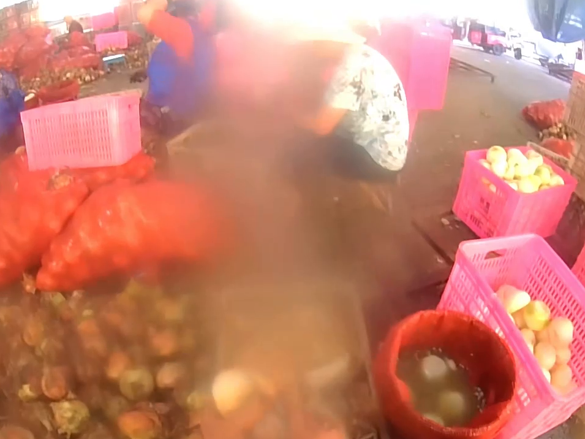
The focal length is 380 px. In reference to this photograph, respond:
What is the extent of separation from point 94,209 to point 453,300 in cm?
119.3

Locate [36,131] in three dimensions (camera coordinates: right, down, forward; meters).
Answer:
(-1.149, -0.421, 1.393)

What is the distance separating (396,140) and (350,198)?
33.1 centimetres

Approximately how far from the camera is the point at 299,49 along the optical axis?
1.248m

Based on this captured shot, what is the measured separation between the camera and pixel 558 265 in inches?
35.40

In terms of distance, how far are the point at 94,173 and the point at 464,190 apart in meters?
1.608

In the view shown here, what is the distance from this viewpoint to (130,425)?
0.666 m

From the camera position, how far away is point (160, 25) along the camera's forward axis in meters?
1.470

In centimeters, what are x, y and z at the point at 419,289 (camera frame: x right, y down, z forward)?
(49.8, 26.3, 138.8)

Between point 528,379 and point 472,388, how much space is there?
0.153 metres

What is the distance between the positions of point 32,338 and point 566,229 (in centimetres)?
222.0

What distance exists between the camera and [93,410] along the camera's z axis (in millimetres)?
714

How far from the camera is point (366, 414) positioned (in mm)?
689

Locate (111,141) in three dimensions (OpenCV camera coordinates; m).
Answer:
(-0.755, -0.339, 1.437)

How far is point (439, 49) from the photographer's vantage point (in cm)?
193.0

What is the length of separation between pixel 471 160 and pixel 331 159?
57.6 cm

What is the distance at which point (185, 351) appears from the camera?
35.86 inches

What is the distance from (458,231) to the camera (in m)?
1.642
